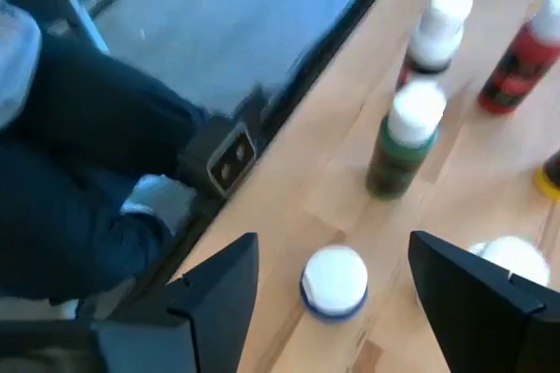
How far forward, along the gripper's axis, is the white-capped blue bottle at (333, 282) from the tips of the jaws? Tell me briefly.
The white-capped blue bottle at (333, 282): 22 mm.
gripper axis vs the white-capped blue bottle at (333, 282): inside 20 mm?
No.
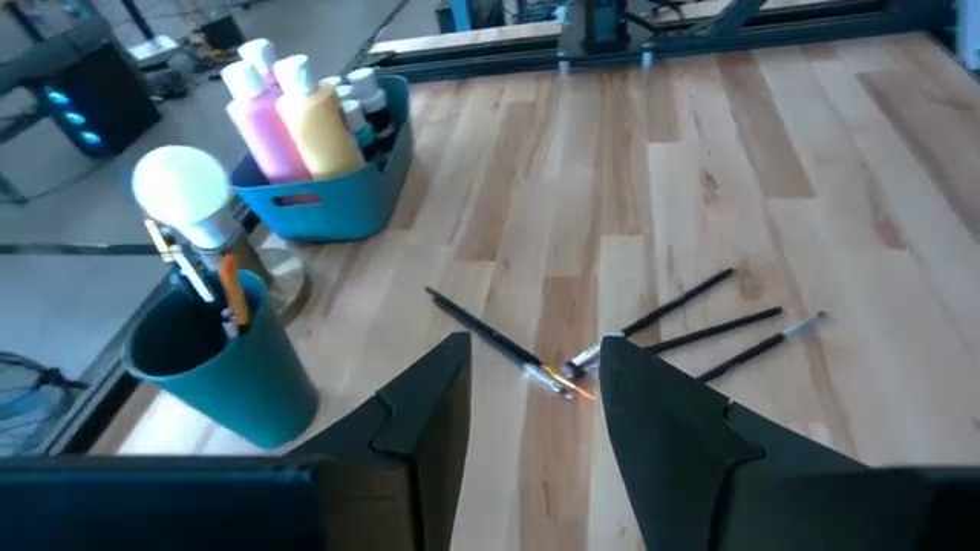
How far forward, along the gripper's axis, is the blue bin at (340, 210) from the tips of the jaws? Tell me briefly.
The blue bin at (340, 210): 345 mm.
